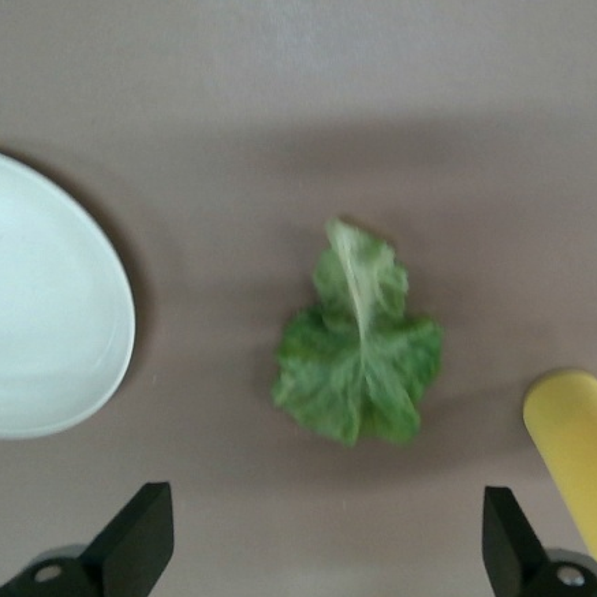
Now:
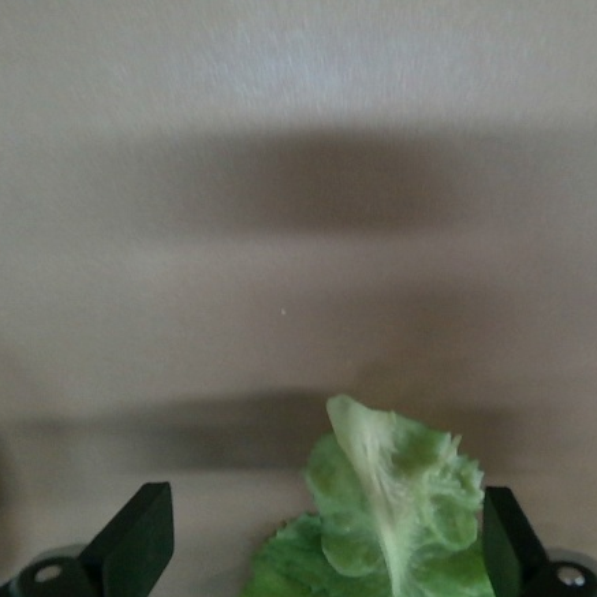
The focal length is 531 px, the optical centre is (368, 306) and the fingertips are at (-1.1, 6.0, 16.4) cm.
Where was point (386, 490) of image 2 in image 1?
[355, 272]
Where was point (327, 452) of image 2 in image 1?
[324, 260]
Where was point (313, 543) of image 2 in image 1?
[317, 320]
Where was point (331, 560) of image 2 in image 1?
[327, 324]
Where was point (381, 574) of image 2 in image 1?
[354, 329]
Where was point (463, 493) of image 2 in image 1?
[397, 284]
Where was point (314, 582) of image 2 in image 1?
[318, 341]
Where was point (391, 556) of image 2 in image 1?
[359, 313]
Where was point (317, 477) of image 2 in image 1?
[319, 275]
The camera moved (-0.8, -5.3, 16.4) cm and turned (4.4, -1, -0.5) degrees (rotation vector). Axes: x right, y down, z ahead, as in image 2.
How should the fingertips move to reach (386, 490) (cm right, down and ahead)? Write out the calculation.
Match in image 1: (355, 272)
Lens distortion: small
With the camera's turn undone = (355, 272) rotated by (-4.4, 1, 0.5) degrees = (364, 313)
Disparity in y = 313 - 490 = -177 px
Pixels from centre = 313 - 306 = 7 px
Depth = (focal length × move down - pixels from centre × move ahead) / disparity = (531 × (-5.3) - 7 × 16.4) / (-177) = (-2814.3 - 114.8) / (-177) = -2929.1 / (-177) = 16.5 cm
Right of the camera = (x - centre x) × depth / focal length = (386 - 368) × 16.5 / 531 = 0.6 cm
Down from the camera = (y - centre y) × depth / focal length = (490 - 306) × 16.5 / 531 = 5.7 cm
Offset = (right, down, depth) - fingertips = (0.6, 5.7, 16.5) - (-1.1, 6.0, 16.4) = (1.7, -0.3, 0.1) cm
Between the fingers? yes
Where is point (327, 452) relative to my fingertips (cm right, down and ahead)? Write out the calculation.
Match in image 1: (324, 260)
Lens distortion: small
With the camera's turn undone = (324, 260) rotated by (-4.4, 1, 0.5) degrees = (334, 301)
Disparity in y = 301 - 452 = -151 px
Pixels from centre = 301 - 306 = -5 px
Depth = (focal length × move down - pixels from centre × move ahead) / disparity = (531 × (-5.3) - (-5) × 16.4) / (-151) = (-2814.3 - (-82)) / (-151) = -2732.3 / (-151) = 18.1 cm
Right of the camera = (x - centre x) × depth / focal length = (327 - 368) × 18.1 / 531 = -1.4 cm
Down from the camera = (y - centre y) × depth / focal length = (452 - 306) × 18.1 / 531 = 5.0 cm
Offset = (right, down, depth) - fingertips = (-1.4, 5.0, 18.1) - (-1.1, 6.0, 16.4) = (-0.3, -1.0, 1.7) cm
Between the fingers? no
